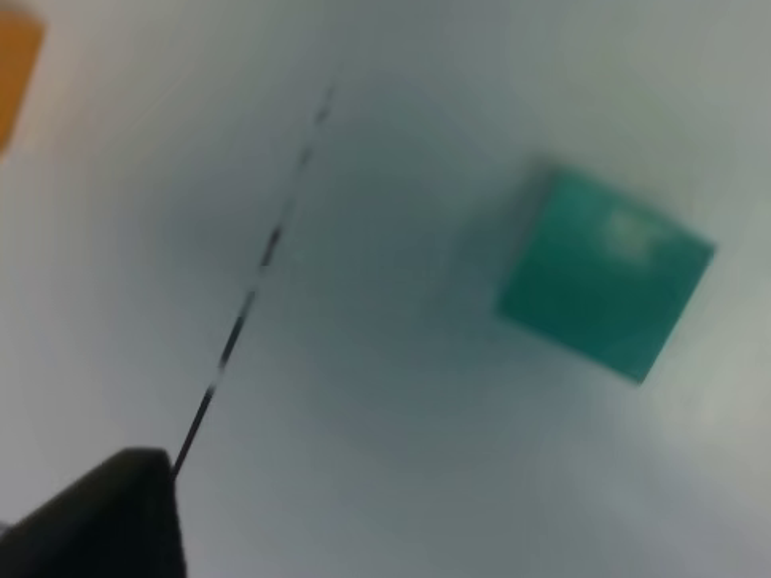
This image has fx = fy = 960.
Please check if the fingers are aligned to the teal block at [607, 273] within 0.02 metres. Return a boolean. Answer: false
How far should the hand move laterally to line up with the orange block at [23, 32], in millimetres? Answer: 132 millimetres left
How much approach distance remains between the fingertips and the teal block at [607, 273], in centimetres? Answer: 11.8 centimetres
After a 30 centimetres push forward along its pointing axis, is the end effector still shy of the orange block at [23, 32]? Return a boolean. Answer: false
